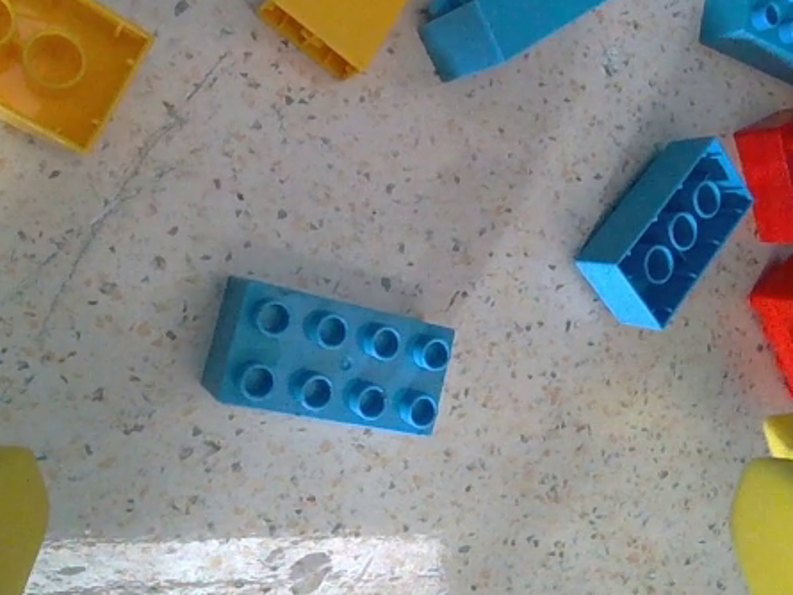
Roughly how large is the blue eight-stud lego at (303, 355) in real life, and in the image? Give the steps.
True span ≈ 6.6 cm
Edge pixels: (215, 336), (443, 387)
Apparent span = √((443 − 215)² + (387 − 336)²) = 234 px
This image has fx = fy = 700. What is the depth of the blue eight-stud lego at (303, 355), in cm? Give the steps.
Depth = focal length × true span ÷ apparent span = 700 × 6.6 ÷ 234 = 19.7 cm
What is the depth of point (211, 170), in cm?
18.8
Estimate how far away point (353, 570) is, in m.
0.209
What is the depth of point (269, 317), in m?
0.175
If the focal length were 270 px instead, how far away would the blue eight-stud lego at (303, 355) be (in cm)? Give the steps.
Depth = focal length × true span ÷ apparent span = 270 × 6.6 ÷ 234 = 7.6 cm
